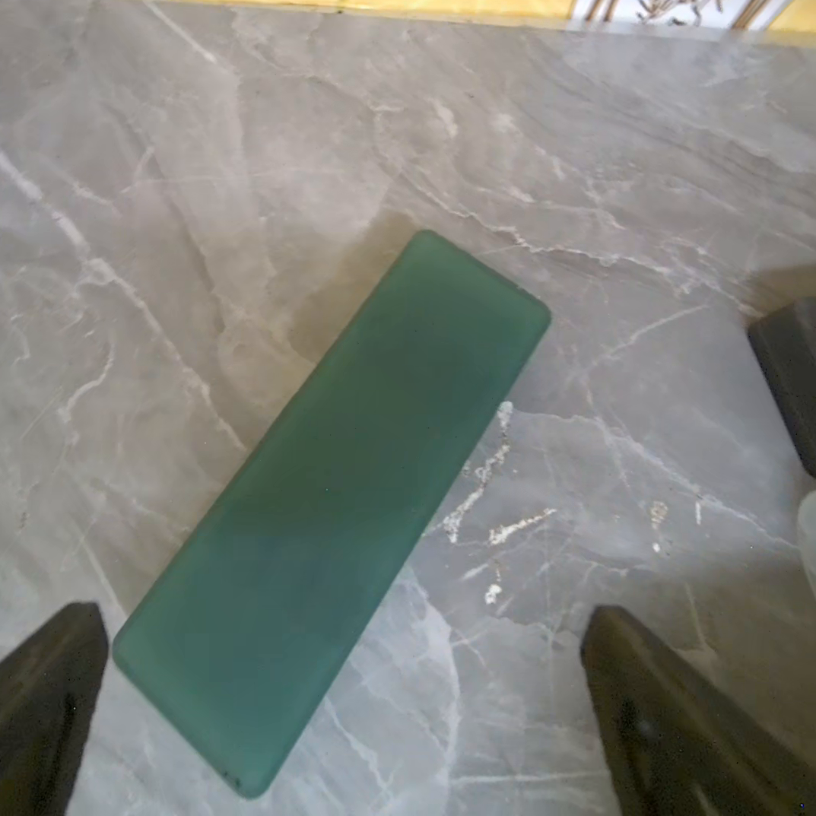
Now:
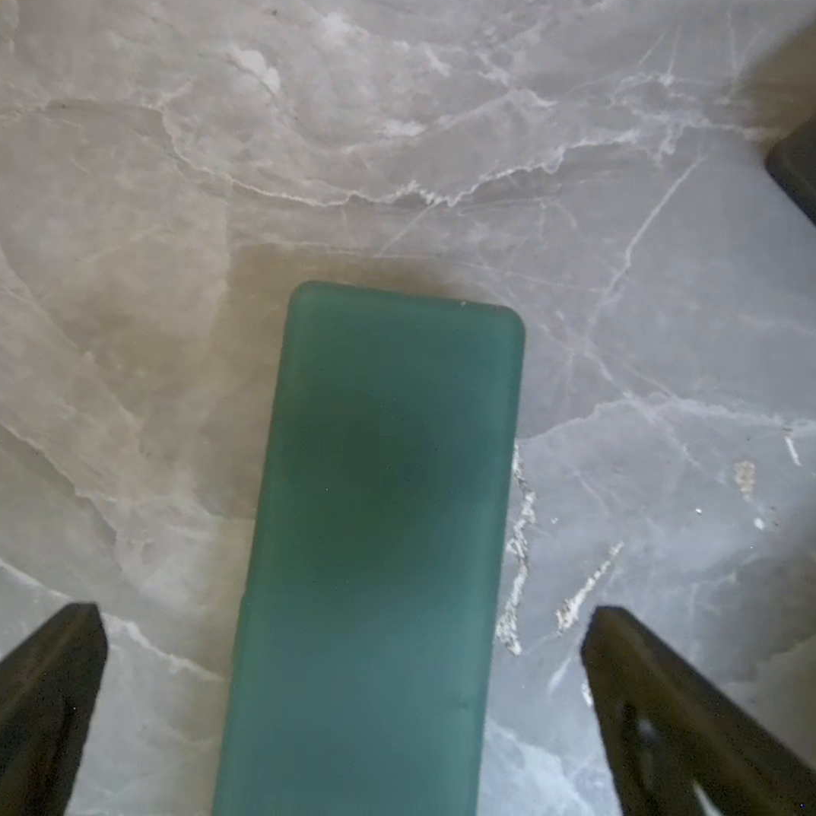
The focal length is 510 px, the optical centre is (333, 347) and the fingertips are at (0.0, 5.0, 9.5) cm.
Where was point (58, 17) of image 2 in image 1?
[340, 37]
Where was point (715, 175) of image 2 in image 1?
[711, 320]
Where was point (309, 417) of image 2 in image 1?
[386, 310]
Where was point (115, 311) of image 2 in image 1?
[292, 203]
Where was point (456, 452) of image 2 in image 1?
[468, 379]
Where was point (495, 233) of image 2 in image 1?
[552, 280]
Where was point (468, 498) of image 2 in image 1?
[461, 413]
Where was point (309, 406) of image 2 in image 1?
[389, 304]
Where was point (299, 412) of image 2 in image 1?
[387, 299]
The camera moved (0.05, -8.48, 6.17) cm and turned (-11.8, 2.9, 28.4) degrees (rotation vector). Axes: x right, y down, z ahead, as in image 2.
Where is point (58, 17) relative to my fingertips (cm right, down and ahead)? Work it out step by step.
In image 1: (340, 37)
Lens distortion: small, but non-square pixels can throw off triangulation
Depth by eye ≈ 19.5 cm
Right of the camera ≈ -10.6 cm
Down from the camera ≈ -11.8 cm
Offset = (right, down, depth) - fingertips = (-10.6, -11.8, 19.5) - (0.0, 5.0, 9.5) = (-10.6, -16.8, 10.0) cm
Between the fingers? no
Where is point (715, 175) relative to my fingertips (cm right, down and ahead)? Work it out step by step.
In image 1: (711, 320)
Lens distortion: small
Corrected for the turn = (711, 320) rotated by (11.8, -2.9, -28.4) degrees = (612, 39)
Parallax in y = 39 - 175 = -136 px
Pixels from centre = 39 - 347 = -308 px
Depth = (focal length * move down - pixels from centre * move ahead) / parallax = (510 * (-8.48) - (-308) * 6.17) / (-136) = (-4324.8 - (-1900.36)) / (-136) = -2424.44 / (-136) = 17.8 cm
Right of the camera ≈ 13.3 cm
Down from the camera ≈ -5.6 cm
Offset = (right, down, depth) - fingertips = (13.3, -5.6, 17.8) - (0.0, 5.0, 9.5) = (13.3, -10.6, 8.3) cm
Between the fingers? no
